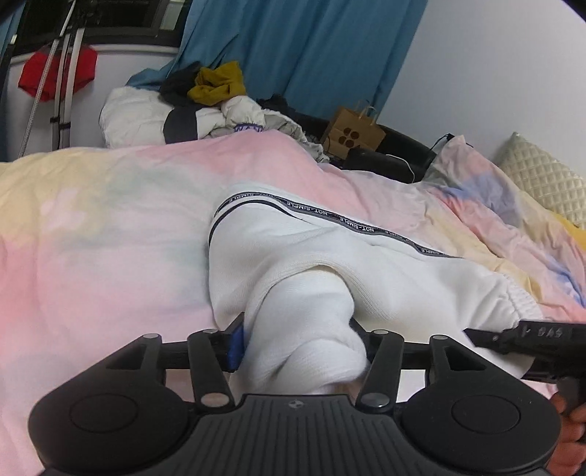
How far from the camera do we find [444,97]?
1387mm

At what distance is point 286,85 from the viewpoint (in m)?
1.434

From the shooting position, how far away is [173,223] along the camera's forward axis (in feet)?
0.863

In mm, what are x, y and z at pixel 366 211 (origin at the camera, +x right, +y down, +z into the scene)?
(110, -68, 422)

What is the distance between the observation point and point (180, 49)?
90.6 cm

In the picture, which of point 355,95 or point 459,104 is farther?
point 355,95

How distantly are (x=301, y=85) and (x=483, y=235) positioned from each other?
4.437 feet

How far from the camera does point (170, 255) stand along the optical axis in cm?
23.1

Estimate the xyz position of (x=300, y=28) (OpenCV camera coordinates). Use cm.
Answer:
(2.5, -131.3, 119.8)

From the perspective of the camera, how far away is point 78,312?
15.5 cm

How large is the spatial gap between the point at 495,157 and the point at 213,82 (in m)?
1.503

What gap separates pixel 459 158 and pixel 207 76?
109.4 cm

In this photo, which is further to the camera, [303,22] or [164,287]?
[303,22]

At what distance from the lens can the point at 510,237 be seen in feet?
2.192

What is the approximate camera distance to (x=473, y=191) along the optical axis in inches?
34.95

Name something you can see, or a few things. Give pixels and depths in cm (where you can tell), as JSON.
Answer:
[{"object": "white garment", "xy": [330, 264]}, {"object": "red cloth", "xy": [54, 73]}, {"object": "brown paper bag", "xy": [353, 132], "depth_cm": 154.9}, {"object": "pastel bedspread", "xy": [91, 238], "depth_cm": 21.8}, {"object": "quilted cushion", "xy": [538, 176]}]

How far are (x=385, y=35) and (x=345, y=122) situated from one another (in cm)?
80.9

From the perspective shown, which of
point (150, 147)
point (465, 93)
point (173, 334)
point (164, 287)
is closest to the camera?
point (173, 334)
